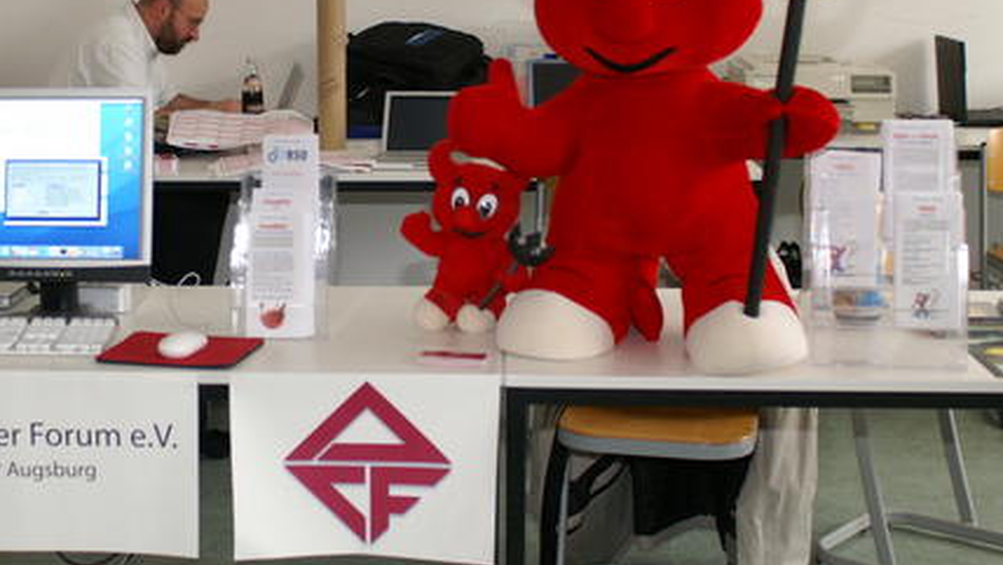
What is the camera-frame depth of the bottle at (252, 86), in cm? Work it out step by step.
Edge pixels: (250, 59), (253, 114)
True size across the view ~ 19.7 cm
Size in the image = sqrt((253 - 250)**2 + (114 - 59)**2) = 55 px
Focal length ~ 1750 px
Distance = focal length * true size / size in the image = 1750 * 19.7 / 55 = 626.8 cm
